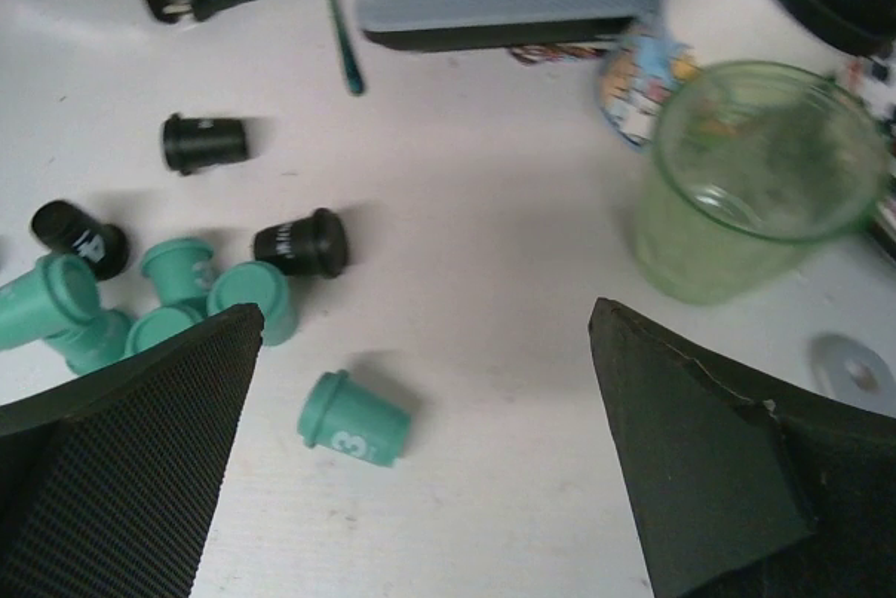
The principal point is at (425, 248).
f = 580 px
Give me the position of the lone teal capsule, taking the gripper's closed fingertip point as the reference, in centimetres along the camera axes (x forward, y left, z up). (9.5, 2.6, -5.4)
